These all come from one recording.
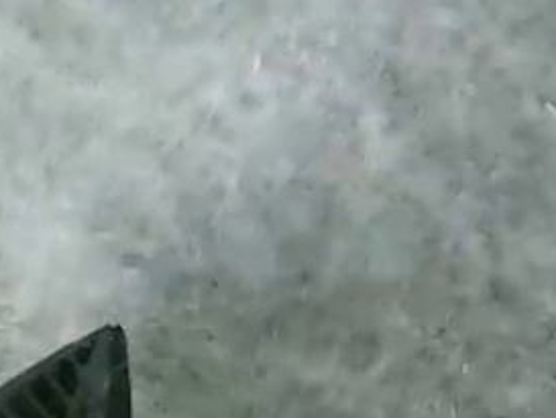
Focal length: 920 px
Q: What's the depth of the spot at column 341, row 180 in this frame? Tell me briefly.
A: Close to 5.8 in.
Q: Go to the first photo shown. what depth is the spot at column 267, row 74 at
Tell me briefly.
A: Around 5.6 in.
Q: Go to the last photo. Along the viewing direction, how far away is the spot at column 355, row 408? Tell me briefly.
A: Its depth is about 6.0 in.
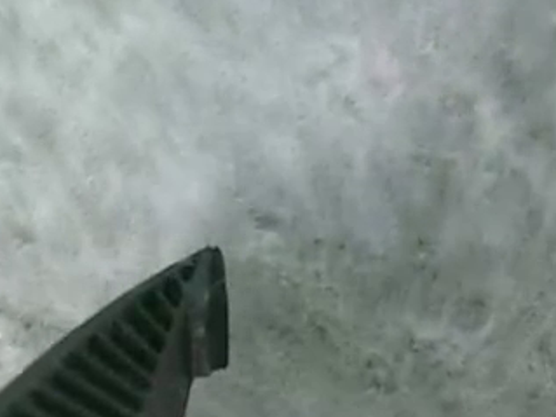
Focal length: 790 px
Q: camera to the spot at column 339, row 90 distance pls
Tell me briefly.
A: It's roughly 5.3 in from the lens.
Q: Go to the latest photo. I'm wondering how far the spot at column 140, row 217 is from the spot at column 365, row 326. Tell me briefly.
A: Best guess: 1.7 in.
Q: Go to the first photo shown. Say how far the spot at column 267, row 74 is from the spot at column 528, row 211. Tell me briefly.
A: It's about 1.9 in.
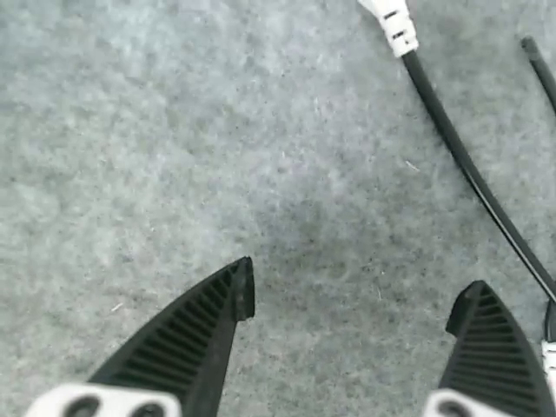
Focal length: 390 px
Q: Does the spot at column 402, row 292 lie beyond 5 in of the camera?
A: Yep.
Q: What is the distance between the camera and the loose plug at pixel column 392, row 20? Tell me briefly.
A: 5.6 in or so.
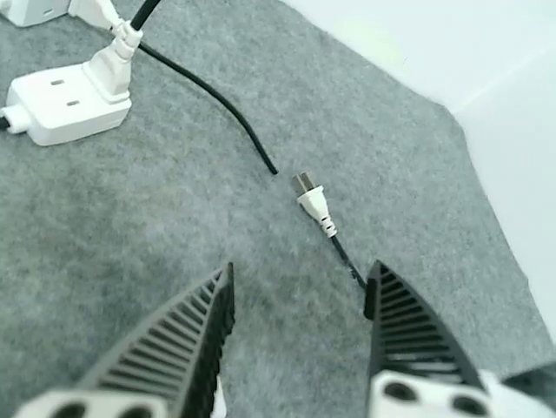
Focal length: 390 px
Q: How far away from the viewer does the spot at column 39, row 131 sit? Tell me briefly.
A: The depth is 5.9 in.
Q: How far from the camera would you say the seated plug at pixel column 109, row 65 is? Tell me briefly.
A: 6.3 in, roughly.
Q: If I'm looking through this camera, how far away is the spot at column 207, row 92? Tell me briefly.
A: About 8.5 in.
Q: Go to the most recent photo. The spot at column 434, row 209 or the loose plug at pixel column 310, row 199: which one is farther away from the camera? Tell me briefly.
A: Farther: the spot at column 434, row 209
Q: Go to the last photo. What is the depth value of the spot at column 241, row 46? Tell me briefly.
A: Estimated at 9.7 in.
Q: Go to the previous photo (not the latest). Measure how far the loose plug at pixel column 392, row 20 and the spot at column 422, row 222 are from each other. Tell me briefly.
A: My estimate is 3.0 in.
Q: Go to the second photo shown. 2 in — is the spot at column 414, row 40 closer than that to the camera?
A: Nope.
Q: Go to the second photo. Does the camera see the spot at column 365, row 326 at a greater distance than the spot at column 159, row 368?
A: Yep.
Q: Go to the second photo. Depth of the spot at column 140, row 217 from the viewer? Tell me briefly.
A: Looks like 5.1 in.
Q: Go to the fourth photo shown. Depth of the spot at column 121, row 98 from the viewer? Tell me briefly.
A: It's roughly 6.7 in from the lens.
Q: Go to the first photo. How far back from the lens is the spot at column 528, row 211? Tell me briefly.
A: Somewhere near 6.1 in.
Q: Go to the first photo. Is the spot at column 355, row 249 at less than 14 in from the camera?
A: Yep.
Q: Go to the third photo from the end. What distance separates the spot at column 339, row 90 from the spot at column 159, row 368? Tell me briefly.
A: Best guess: 2.2 in.
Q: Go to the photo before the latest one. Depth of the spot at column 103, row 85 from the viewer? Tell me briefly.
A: It's about 5.4 in away.
